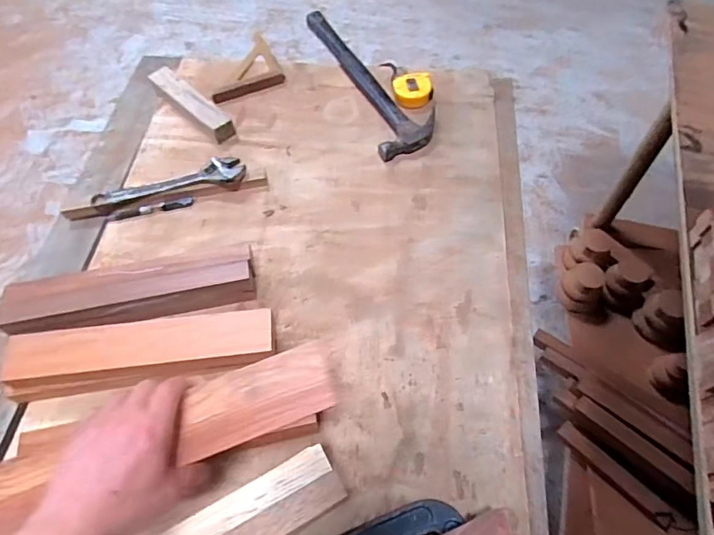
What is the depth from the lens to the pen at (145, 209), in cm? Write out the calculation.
Opposite edges: (107, 217), (195, 200)
Actual size across the view ≈ 14.4 cm
Size in the image = √((195 - 107)² + (217 - 200)²) = 90 px
Focal length ≈ 490 px
Distance = focal length × actual size / size in the image = 490 × 14.4 / 90 = 78.4 cm
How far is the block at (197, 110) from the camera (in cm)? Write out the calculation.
Opposite edges: (154, 71), (233, 136)
Actual size across the view ≈ 18.6 cm
Size in the image = √((233 - 154)² + (136 - 71)²) = 102 px
Distance = focal length × actual size / size in the image = 490 × 18.6 / 102 = 89.4 cm
